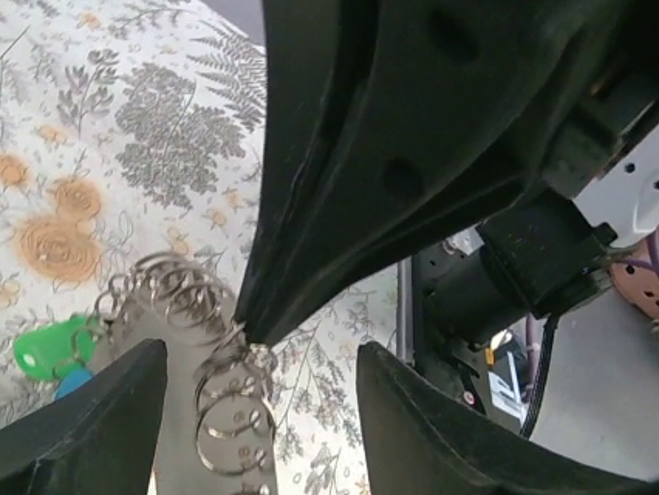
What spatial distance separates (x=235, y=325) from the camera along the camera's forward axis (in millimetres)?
162

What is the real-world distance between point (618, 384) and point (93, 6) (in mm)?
610

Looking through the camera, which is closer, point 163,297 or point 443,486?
point 443,486

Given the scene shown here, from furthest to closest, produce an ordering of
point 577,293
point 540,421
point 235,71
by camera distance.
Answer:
point 235,71
point 540,421
point 577,293

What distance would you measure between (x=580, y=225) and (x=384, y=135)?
337 millimetres

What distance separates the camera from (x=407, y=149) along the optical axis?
9.1cm

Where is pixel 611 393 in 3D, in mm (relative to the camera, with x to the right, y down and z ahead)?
(279, 146, 615)

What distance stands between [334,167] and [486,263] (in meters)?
0.36

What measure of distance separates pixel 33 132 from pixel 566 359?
51.1 cm

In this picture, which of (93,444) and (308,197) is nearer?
(93,444)

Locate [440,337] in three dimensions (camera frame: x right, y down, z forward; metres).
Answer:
(0.083, 0.070, 0.466)

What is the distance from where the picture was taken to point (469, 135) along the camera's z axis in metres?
0.08

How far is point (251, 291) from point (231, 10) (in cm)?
54.9

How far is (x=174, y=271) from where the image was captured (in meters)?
0.19

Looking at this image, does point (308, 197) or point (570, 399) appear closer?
point (308, 197)

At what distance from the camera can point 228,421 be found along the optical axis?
0.520ft

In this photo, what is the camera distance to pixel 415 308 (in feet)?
1.57

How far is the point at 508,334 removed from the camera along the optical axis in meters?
0.56

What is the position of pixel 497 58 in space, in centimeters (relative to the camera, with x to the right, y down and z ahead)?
(1.7, -2.0, 6.5)

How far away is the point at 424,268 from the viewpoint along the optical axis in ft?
1.68

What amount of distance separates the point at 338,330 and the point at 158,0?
34.4 centimetres

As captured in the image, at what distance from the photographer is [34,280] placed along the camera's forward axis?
287mm

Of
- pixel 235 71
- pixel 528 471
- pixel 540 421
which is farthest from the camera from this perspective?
pixel 235 71
